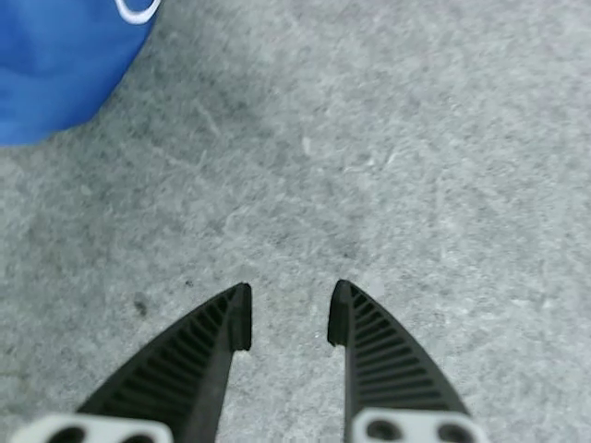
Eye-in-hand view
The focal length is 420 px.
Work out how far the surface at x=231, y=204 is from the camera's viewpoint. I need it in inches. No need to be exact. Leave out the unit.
9
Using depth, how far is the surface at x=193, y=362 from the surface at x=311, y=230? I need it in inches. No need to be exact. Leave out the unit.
6
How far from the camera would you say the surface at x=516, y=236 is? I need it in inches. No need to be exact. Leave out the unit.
10
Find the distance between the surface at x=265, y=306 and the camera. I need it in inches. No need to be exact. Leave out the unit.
9
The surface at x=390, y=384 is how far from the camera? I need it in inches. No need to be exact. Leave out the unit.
4
